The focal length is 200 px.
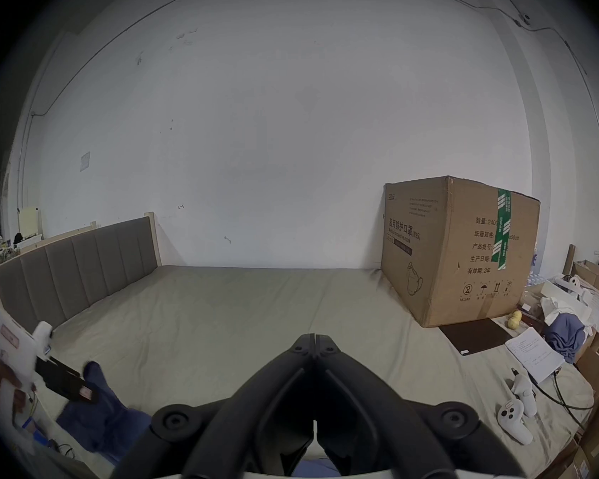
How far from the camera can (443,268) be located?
1.658 feet

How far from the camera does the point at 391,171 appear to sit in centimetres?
102.9

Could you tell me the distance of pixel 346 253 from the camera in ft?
3.792

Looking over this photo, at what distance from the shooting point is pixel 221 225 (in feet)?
3.882

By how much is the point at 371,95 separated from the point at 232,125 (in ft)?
2.695

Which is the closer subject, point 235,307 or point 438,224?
point 438,224

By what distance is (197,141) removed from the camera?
108.4 centimetres

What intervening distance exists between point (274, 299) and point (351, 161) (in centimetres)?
82.0

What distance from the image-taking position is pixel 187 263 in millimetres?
1258

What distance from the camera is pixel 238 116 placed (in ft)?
3.395

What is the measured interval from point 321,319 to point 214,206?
0.921m

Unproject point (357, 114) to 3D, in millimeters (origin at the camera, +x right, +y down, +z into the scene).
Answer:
(312, -714, 975)

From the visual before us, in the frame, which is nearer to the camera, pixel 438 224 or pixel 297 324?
pixel 438 224

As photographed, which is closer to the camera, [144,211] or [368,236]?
[368,236]

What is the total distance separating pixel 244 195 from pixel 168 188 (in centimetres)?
57.0

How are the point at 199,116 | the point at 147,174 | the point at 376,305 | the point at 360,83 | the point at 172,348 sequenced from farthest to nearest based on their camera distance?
the point at 147,174 → the point at 199,116 → the point at 360,83 → the point at 376,305 → the point at 172,348

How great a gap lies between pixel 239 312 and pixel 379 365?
51.2cm

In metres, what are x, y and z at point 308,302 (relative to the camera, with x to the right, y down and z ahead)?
(0.033, 0.248, 0.771)

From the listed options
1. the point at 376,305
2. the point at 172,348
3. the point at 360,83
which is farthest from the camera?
the point at 360,83

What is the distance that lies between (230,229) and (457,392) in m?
1.265

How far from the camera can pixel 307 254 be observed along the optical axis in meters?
1.176

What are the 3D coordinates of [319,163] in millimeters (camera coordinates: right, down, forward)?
(104, -417, 1062)

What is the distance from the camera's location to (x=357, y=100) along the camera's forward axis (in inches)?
37.59
